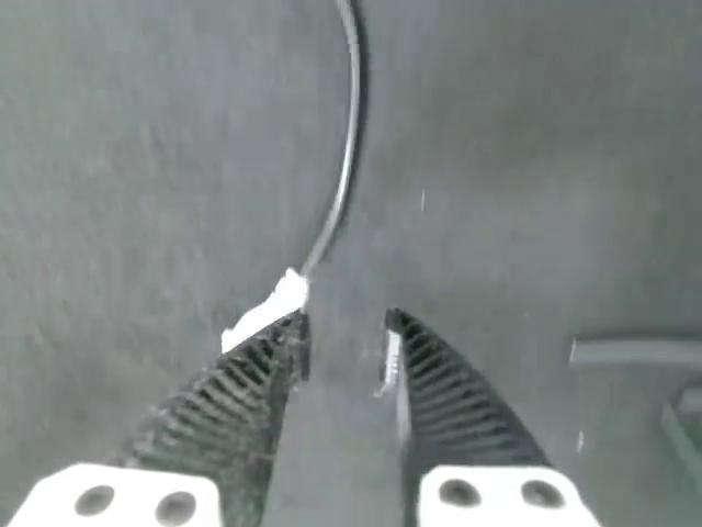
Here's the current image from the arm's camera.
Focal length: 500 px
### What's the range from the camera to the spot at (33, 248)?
It's 17.7 cm away.

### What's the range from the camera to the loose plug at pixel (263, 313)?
It's 18.3 cm away.

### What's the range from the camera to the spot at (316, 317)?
It's 18.2 cm away.

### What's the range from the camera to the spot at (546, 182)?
It's 15.4 cm away.

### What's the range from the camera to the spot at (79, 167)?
It's 16.2 cm away.

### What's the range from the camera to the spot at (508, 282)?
It's 17.0 cm away.

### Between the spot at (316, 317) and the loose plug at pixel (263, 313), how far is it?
My estimate is 1.9 cm.

